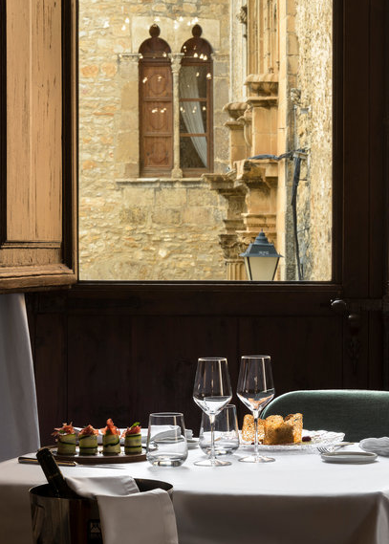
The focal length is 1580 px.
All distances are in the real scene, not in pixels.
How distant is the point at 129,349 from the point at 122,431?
264cm

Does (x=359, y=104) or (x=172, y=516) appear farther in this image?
(x=359, y=104)

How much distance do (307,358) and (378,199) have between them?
0.70 m

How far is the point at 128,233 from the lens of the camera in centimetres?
671

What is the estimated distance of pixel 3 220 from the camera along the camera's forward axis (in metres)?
4.62

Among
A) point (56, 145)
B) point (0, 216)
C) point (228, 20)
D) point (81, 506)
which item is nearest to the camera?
point (81, 506)

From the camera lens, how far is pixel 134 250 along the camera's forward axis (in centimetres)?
660

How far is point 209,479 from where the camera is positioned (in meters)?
2.95

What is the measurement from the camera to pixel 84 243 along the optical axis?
645 centimetres

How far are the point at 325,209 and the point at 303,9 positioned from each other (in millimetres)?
927

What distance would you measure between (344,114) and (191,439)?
2863 mm

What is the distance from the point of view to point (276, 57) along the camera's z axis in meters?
6.87

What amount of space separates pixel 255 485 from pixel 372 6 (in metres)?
3.79

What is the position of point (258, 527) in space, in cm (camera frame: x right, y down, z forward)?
(11, 44, 273)

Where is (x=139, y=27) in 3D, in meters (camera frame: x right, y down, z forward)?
(-0.24, -1.05, 6.76)

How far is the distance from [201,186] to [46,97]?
138 centimetres

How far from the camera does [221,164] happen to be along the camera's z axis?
672 cm

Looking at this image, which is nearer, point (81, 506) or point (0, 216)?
point (81, 506)

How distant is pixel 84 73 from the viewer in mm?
6519

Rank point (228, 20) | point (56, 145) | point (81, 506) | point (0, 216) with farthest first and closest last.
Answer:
point (228, 20), point (56, 145), point (0, 216), point (81, 506)

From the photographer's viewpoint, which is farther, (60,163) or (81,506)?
(60,163)

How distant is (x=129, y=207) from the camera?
6.72 metres

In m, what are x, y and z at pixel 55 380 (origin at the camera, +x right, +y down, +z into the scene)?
(-0.56, 0.44, 6.38)
